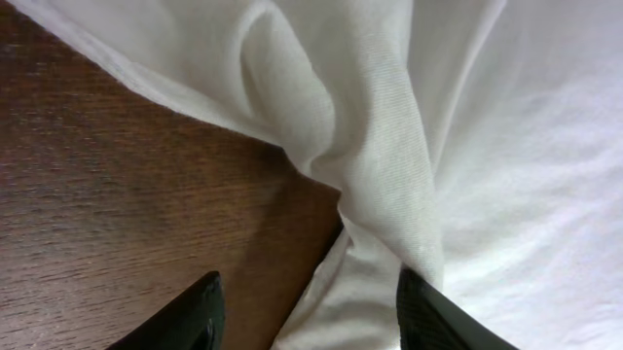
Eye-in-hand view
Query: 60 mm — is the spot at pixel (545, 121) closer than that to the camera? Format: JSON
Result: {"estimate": false}
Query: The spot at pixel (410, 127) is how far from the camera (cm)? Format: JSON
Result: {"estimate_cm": 10.2}
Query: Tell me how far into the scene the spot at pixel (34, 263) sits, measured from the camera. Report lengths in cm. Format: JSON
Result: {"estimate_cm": 10.0}
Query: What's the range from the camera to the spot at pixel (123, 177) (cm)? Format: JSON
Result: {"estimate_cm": 9.9}
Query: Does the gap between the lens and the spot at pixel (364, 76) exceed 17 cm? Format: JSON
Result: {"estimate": false}
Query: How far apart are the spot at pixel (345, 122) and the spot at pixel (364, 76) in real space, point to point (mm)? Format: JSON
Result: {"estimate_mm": 15}
